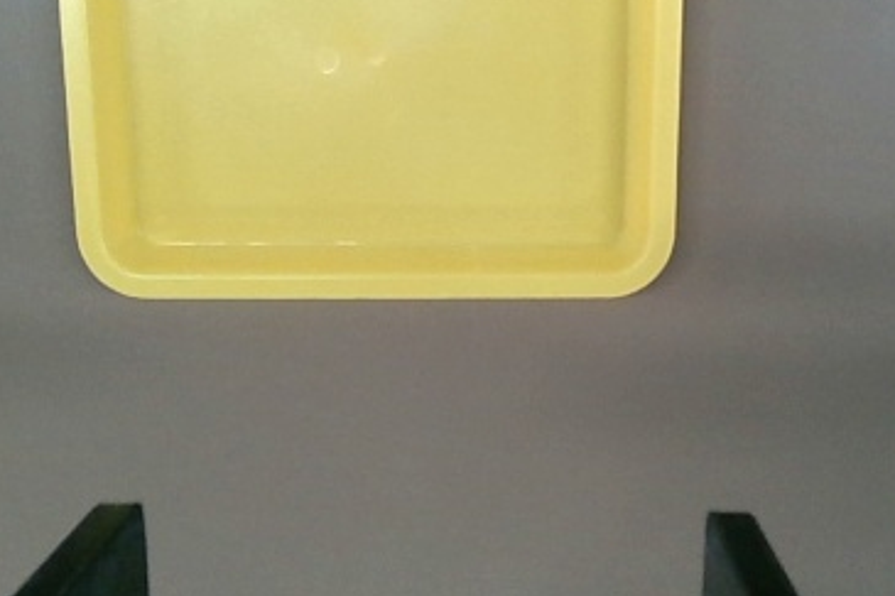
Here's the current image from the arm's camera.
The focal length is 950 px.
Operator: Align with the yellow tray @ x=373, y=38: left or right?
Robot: left
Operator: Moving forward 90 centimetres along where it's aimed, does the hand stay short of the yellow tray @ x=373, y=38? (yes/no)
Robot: no
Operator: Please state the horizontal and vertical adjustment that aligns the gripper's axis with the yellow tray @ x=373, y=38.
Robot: left: 5.5 centimetres / up: 9.7 centimetres
